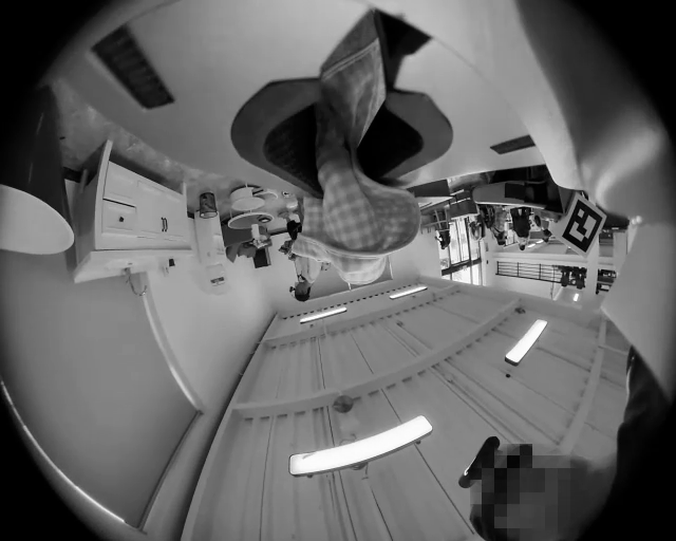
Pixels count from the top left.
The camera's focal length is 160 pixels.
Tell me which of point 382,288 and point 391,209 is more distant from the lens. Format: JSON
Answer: {"result": "point 382,288"}
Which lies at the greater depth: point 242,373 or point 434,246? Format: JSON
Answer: {"result": "point 434,246"}
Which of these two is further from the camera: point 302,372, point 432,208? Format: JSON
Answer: {"result": "point 432,208"}
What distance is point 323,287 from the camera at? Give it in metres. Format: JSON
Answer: {"result_m": 5.40}
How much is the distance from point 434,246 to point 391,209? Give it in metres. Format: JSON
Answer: {"result_m": 6.65}
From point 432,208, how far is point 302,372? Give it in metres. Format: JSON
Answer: {"result_m": 5.54}
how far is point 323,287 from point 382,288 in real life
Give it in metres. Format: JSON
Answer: {"result_m": 2.02}
